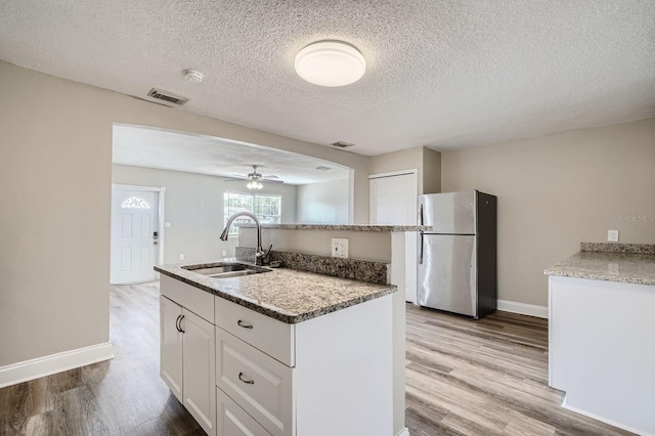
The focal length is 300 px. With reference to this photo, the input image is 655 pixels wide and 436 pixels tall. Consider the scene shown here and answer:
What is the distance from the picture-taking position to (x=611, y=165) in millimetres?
3314

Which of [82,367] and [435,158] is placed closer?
[82,367]

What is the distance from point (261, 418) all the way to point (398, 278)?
2.72ft

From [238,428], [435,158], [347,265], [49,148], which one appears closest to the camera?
[238,428]

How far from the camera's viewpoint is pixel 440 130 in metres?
3.61

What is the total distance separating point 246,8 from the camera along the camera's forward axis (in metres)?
1.59

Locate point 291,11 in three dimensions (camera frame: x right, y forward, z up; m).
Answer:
(-0.19, 1.61, 1.11)

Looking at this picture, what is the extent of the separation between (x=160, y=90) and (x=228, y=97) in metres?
0.56

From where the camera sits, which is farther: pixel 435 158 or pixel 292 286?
pixel 435 158

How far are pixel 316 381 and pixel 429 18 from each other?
6.15ft

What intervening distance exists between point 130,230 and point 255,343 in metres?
5.86

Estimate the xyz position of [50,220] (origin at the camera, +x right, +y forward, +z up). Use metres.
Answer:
(-2.14, 2.32, -0.02)

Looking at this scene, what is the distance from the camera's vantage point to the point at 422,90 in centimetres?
254

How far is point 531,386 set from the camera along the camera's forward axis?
2.13m

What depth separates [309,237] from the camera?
1.85m

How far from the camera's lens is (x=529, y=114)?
3.03m

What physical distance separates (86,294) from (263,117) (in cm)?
227

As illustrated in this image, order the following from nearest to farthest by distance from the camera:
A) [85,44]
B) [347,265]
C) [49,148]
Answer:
1. [347,265]
2. [85,44]
3. [49,148]

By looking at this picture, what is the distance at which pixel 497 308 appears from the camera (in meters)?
4.05

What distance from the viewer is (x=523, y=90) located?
2512 mm

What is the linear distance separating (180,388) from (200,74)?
7.08 ft

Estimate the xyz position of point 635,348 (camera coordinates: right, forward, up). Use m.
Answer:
(1.74, 1.70, -0.74)
